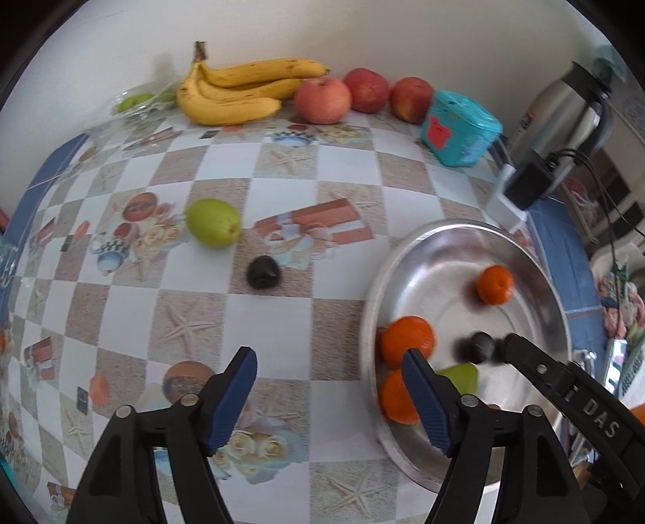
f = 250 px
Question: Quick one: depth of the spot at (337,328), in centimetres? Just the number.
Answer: 18.0

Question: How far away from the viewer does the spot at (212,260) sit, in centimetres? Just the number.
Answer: 19.1

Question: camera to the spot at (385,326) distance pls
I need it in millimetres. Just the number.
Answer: 167

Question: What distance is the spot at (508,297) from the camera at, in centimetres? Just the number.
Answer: 17.7

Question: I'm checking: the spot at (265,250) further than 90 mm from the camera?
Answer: yes

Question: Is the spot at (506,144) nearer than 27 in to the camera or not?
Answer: yes

